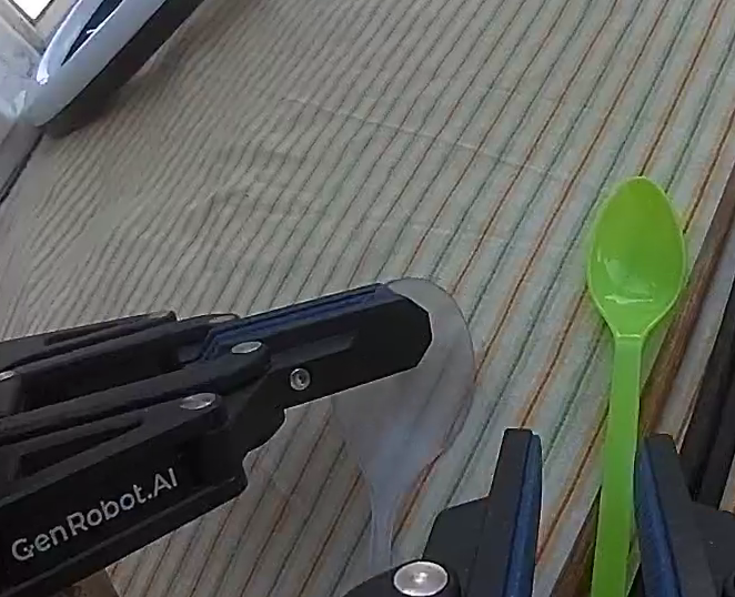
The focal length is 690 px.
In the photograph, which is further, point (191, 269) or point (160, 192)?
point (160, 192)

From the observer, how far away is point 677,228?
15.4 cm

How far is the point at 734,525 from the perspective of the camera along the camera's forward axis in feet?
0.273

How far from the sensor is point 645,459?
10.4cm

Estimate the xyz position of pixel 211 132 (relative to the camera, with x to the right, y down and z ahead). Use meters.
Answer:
(-0.076, -0.074, 0.308)

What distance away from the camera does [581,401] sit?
0.156 meters

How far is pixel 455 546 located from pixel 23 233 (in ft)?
1.232

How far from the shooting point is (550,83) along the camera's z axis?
206 millimetres

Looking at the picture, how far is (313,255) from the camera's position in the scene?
22.9cm

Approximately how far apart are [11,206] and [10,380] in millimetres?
313

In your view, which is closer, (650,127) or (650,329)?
(650,329)

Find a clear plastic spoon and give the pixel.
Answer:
(411, 387)

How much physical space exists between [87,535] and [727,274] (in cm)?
14.8

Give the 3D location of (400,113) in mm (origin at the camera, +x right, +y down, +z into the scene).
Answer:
(10, -65, 238)

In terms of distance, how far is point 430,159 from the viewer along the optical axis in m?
0.219

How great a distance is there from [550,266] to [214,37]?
263 millimetres

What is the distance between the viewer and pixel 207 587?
19.6 cm
